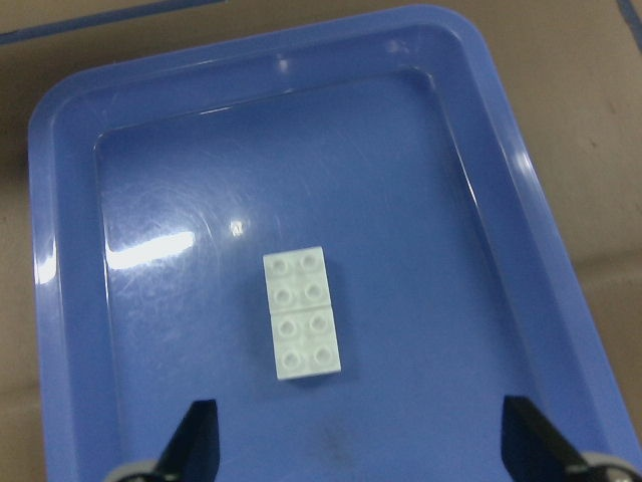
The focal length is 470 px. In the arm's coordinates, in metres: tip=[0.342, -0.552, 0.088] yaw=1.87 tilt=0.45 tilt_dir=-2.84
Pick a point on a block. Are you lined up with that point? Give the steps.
Block: at (304, 333)
Where the gripper would land: (348, 407)
Gap right in the image ≈ -0.020 m
Gap up in the image ≈ 0.036 m
Image right, in the arm's axes = (cos(yaw), sin(yaw)) = (cos(1.87), sin(1.87)) = (-0.295, 0.956)
Image up, in the arm's axes = (-sin(yaw), cos(yaw)) = (-0.956, -0.295)
Move = gap right * image right + gap up * image up = -0.020 * (-0.295, 0.956) + 0.036 * (-0.956, -0.295) = (-0.029, -0.030) m
Goal = tip + move = (0.342, -0.552) + (-0.029, -0.030) = (0.313, -0.582) m
Distance to move = sqrt((-0.029)^2 + (-0.030)^2) = 0.042 m
Lined up (within 0.02 m)? 0.042 >= 0.02, so no
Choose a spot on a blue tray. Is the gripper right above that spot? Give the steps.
Blue tray: at (359, 138)
Where the gripper would land: (348, 407)
Gap right in the image ≈ 0.013 m
Gap up in the image ≈ 0.155 m
Image right, in the arm's axes = (cos(yaw), sin(yaw)) = (cos(1.87), sin(1.87)) = (-0.295, 0.956)
Image up, in the arm's axes = (-sin(yaw), cos(yaw)) = (-0.956, -0.295)
Move = gap right * image right + gap up * image up = 0.013 * (-0.295, 0.956) + 0.155 * (-0.956, -0.295) = (-0.152, -0.033) m
Goal = tip + move = (0.342, -0.552) + (-0.152, -0.033) = (0.190, -0.585) m
Distance to move = sqrt((-0.152)^2 + (-0.033)^2) = 0.156 m
Lined up (within 0.02 m)? 0.156 >= 0.02, so no
